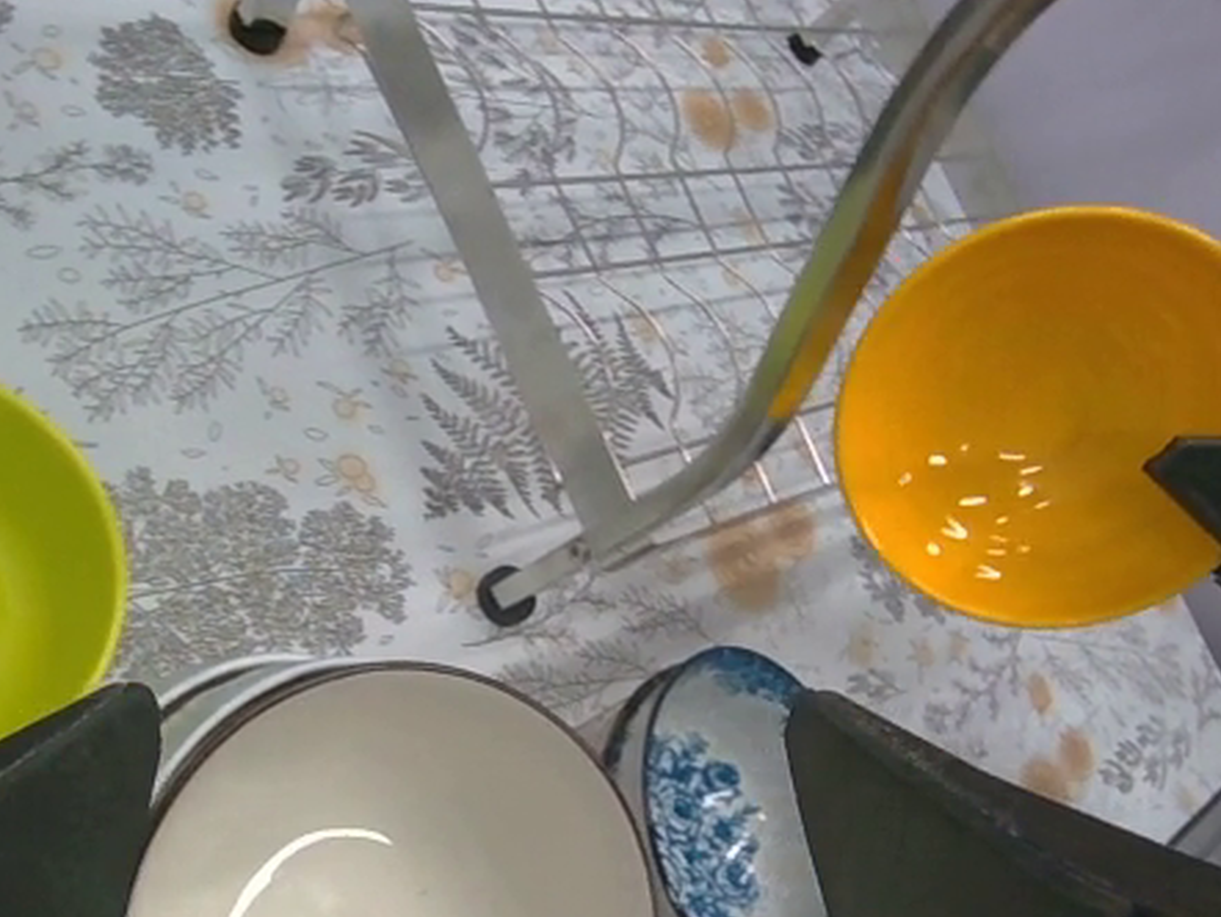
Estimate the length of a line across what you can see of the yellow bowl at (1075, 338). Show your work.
Physical span ≈ 12.3 cm
Edge pixels: (949, 603), (1176, 221)
Span in the image = √((1176 − 949)² + (603 − 221)²) = 444 px
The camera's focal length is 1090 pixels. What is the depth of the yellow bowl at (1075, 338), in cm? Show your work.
Distance from the camera = focal length × physical span / span in the image = 1090 × 12.3 / 444 = 30.2 cm
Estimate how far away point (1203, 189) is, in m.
0.67
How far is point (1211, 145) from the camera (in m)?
0.66
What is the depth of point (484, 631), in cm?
41.6
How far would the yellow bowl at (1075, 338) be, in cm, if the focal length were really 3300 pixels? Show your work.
Distance from the camera = focal length × physical span / span in the image = 3300 × 12.3 / 444 = 91.4 cm
